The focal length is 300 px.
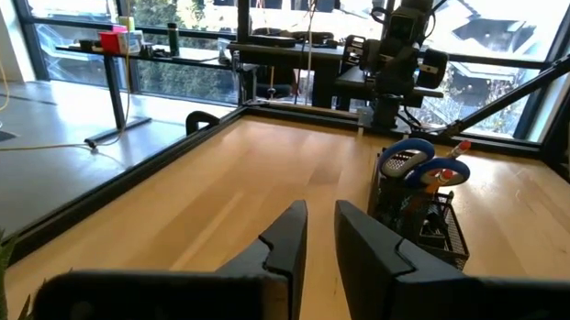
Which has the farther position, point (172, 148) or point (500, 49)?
point (500, 49)

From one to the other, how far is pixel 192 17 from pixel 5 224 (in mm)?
2533

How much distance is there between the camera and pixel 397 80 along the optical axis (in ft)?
1.851

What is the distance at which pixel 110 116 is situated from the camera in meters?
3.078

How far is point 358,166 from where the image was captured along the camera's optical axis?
561 mm

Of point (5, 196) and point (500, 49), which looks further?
point (500, 49)

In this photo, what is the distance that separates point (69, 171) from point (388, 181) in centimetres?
236.3

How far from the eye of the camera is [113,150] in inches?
93.79

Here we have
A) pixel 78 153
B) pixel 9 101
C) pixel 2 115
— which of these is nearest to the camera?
pixel 78 153

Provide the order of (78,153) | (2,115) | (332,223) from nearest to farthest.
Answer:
(332,223), (78,153), (2,115)

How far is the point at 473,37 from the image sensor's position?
8.521 ft

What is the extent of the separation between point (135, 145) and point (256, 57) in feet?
6.027

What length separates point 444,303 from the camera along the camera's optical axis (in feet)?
0.134

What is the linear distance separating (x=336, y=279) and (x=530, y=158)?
2.044 ft

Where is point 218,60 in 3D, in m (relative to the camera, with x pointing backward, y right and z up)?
(-2.070, -0.458, 0.686)

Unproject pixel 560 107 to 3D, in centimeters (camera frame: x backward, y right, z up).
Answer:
(-60.0, 57.0, 10.8)

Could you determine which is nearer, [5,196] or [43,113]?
[5,196]

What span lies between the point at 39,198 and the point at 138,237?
1.886 m

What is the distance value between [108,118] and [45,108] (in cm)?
75.4

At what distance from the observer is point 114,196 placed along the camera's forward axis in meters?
0.402

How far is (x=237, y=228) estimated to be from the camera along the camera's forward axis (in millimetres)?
368

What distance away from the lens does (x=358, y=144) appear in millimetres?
662

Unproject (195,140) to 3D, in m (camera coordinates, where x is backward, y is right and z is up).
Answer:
(-0.585, -0.174, 0.038)
